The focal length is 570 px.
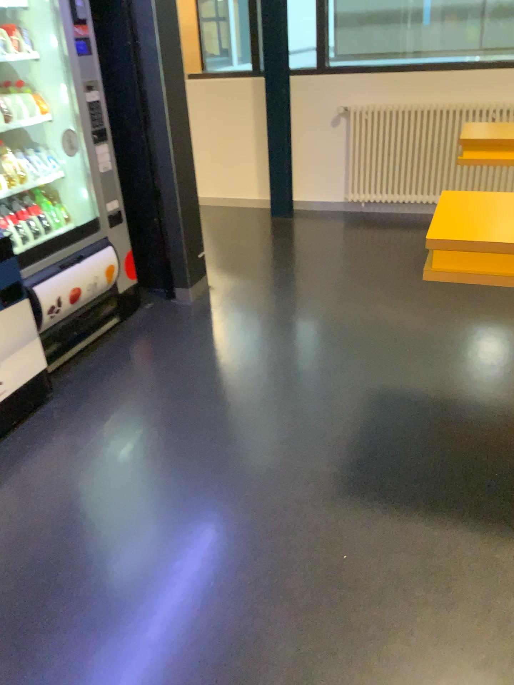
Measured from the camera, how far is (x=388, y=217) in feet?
15.2

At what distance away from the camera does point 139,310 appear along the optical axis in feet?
11.0

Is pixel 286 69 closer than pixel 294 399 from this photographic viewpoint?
No

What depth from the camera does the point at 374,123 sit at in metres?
4.47

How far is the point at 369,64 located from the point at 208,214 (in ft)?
5.62

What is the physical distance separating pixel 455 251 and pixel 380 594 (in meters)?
0.96

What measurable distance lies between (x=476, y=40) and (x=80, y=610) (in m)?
4.41

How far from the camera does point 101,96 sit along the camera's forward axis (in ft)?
9.30

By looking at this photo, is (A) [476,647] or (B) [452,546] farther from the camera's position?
(B) [452,546]

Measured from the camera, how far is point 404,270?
11.9 feet

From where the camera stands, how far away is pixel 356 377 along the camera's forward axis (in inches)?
101

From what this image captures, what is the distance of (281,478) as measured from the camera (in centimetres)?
202

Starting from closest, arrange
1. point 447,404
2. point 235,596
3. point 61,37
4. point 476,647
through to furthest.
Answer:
1. point 476,647
2. point 235,596
3. point 447,404
4. point 61,37

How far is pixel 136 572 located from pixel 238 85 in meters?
4.14

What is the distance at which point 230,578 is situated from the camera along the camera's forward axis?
1667 millimetres

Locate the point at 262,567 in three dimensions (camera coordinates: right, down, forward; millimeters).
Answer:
(19, 687, 1691)

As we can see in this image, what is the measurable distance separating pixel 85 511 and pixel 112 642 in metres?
0.51

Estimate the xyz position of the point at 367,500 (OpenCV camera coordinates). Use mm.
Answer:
(369, 550, 1900)

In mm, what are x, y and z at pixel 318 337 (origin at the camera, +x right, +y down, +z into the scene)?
(320, 11, 2916)

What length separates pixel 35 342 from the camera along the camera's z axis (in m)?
2.46

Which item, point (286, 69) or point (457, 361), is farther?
point (286, 69)

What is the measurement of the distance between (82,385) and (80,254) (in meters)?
0.66

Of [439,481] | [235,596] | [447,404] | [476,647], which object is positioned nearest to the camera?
[476,647]
